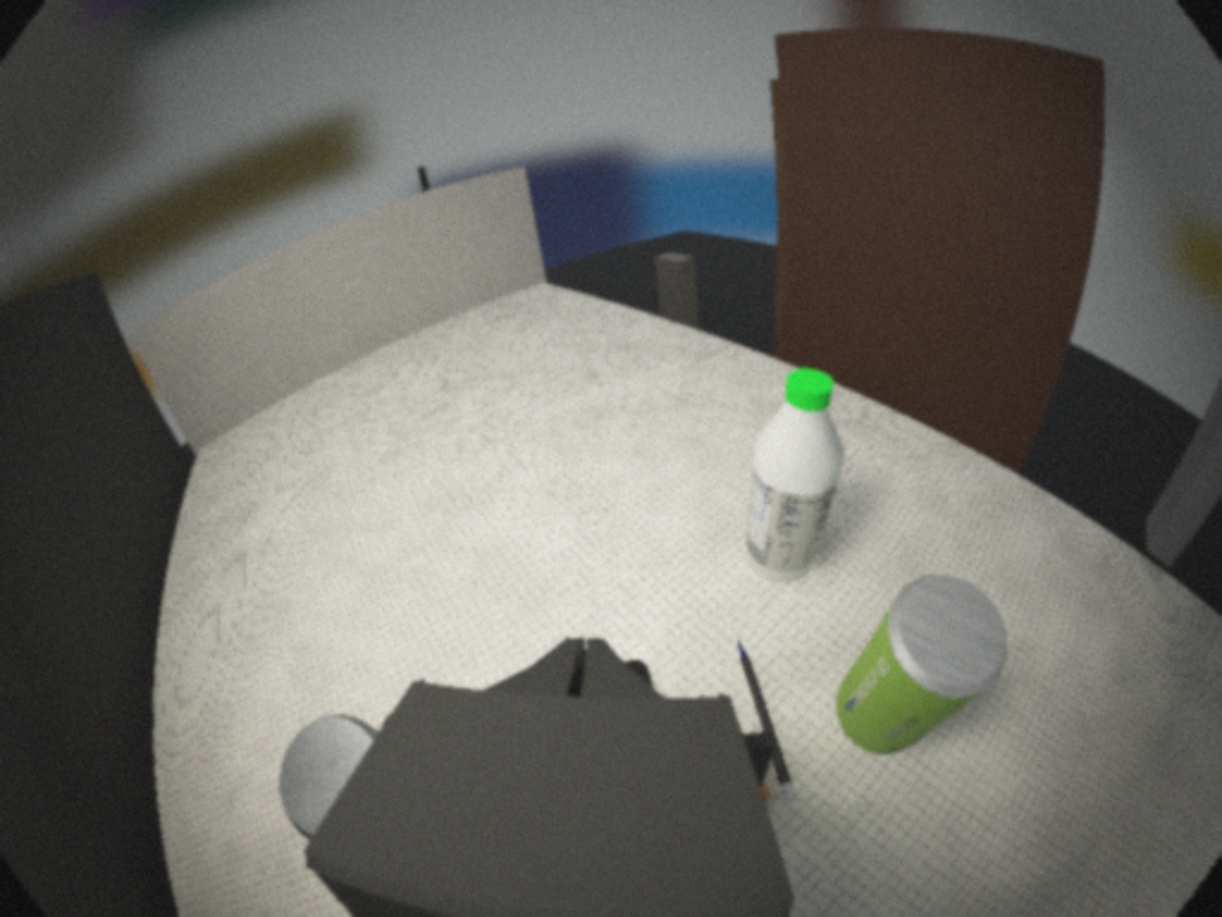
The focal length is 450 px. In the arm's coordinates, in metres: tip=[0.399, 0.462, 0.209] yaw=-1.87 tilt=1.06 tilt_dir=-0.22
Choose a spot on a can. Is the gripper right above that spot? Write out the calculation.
Can: at (922, 665)
Spot straight below the gripper: (630, 761)
Gap right in the image ≈ 0.147 m
Gap up in the image ≈ 0.002 m
Image right, in the arm's axes = (cos(yaw), sin(yaw)) = (cos(-1.87), sin(-1.87)) = (-0.295, -0.956)
Image up, in the arm's axes = (-sin(yaw), cos(yaw)) = (0.956, -0.295)
Move = gap right × image right + gap up × image up = 0.147 × (-0.295, -0.956) + 0.002 × (0.956, -0.295) = (-0.041, -0.141) m
Goal = tip + move = (0.399, 0.462) + (-0.041, -0.141) = (0.358, 0.321) m
Length of the move = √((-0.041)² + (-0.141)²) = 0.147 m
Lined up (within 0.02 m)? 0.147 ≥ 0.02, so no
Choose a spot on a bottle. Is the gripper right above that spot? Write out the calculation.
Bottle: at (793, 481)
Spot straight below the gripper: (630, 761)
Gap right in the image ≈ 0.113 m
Gap up in the image ≈ 0.137 m
Image right, in the arm's axes = (cos(yaw), sin(yaw)) = (cos(-1.87), sin(-1.87)) = (-0.295, -0.956)
Image up, in the arm's axes = (-sin(yaw), cos(yaw)) = (0.956, -0.295)
Move = gap right × image right + gap up × image up = 0.113 × (-0.295, -0.956) + 0.137 × (0.956, -0.295) = (0.098, -0.148) m
Goal = tip + move = (0.399, 0.462) + (0.098, -0.148) = (0.497, 0.314) m
Length of the move = √(0.098² + (-0.148)²) = 0.178 m
Lined up (within 0.02 m)? 0.178 ≥ 0.02, so no
